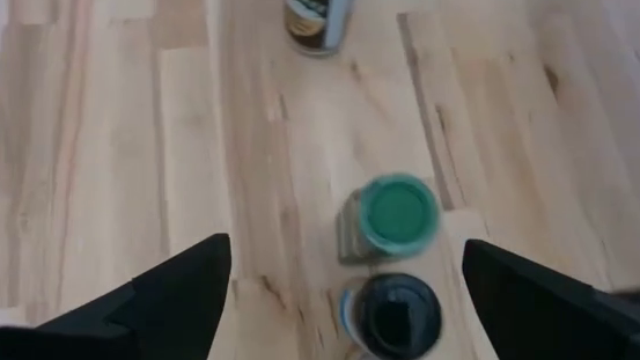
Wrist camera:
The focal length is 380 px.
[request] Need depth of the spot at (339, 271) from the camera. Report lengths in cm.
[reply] About 29 cm
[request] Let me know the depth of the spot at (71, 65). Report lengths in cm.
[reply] About 32 cm
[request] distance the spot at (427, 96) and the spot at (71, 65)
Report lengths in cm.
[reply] About 32 cm
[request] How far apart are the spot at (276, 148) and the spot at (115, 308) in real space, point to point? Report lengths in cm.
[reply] About 26 cm
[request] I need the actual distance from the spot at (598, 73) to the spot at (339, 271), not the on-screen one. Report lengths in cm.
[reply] About 32 cm
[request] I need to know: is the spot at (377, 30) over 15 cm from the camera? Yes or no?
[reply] Yes
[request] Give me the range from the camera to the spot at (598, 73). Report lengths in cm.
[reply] About 37 cm
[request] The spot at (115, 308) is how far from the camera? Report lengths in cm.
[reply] About 6 cm
